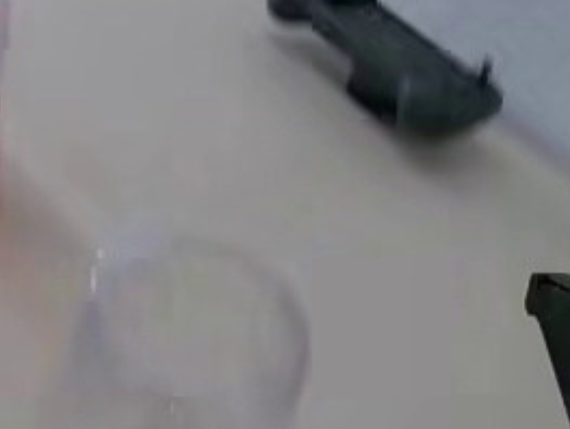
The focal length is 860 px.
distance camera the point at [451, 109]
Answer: The point at [451, 109] sits about 0.62 m away.
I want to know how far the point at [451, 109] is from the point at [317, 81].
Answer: About 0.13 m.
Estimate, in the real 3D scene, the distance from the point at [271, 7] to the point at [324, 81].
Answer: My estimate is 0.07 m.
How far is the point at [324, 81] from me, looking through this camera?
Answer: Depth: 0.71 m.
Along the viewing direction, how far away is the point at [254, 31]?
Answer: 0.74 m.
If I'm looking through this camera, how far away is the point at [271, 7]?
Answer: 0.71 m.
